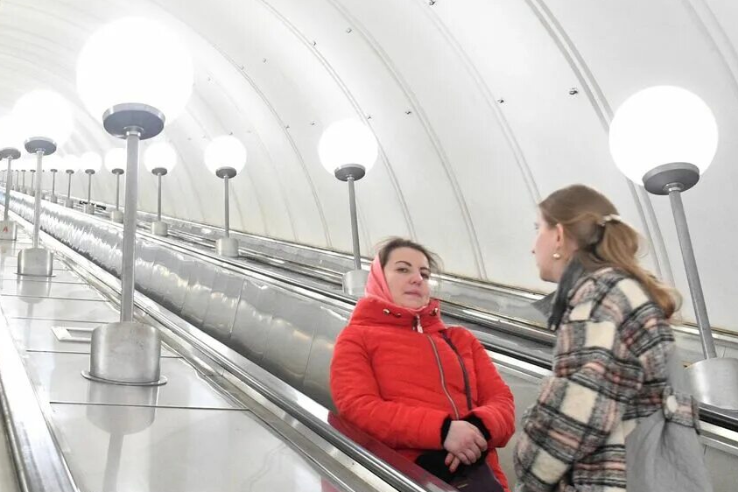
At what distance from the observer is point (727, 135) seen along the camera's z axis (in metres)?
7.91

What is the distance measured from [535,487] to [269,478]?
0.87 m

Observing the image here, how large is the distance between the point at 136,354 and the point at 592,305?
84.5 inches

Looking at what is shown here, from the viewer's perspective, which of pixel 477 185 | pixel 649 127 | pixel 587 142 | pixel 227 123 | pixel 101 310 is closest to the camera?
pixel 649 127

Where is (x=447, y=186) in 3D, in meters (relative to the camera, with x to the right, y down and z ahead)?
(1.05, -0.85, 12.44)

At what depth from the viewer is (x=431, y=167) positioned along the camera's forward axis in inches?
496

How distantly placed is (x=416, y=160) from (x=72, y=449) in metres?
10.3

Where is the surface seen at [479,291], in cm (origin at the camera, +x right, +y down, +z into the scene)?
(116, 47, 985)

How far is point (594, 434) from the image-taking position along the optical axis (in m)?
2.84

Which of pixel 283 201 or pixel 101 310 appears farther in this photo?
pixel 283 201

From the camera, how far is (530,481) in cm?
299

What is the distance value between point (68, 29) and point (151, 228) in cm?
477

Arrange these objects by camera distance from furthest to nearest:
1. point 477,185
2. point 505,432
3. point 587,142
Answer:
point 477,185 → point 587,142 → point 505,432

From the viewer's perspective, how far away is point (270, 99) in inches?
604

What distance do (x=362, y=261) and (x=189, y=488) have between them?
33.2 feet

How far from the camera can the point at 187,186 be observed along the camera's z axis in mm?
23673

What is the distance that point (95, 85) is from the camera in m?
4.05

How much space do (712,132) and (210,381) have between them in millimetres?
3213

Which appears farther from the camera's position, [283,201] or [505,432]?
[283,201]

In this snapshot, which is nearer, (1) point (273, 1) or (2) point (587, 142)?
(2) point (587, 142)

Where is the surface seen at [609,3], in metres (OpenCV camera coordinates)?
(2.11, -2.18, 8.05)

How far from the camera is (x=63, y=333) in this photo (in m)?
5.28

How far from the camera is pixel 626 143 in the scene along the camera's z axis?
5322mm
